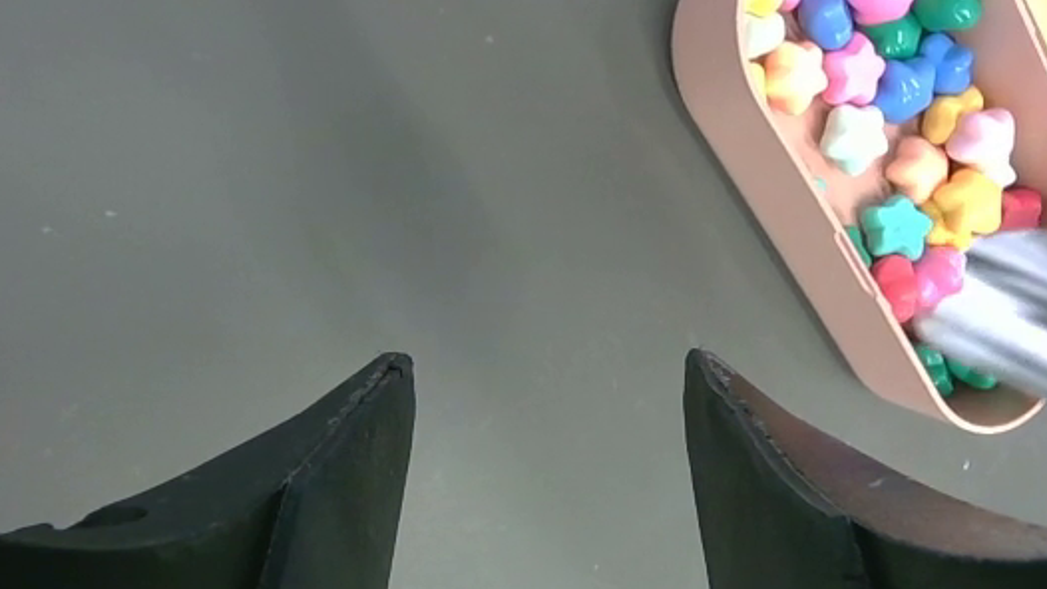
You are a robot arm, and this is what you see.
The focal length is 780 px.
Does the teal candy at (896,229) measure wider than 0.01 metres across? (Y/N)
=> Y
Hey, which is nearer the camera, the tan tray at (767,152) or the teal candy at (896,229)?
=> the tan tray
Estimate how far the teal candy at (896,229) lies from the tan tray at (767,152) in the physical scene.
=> about 77 millimetres
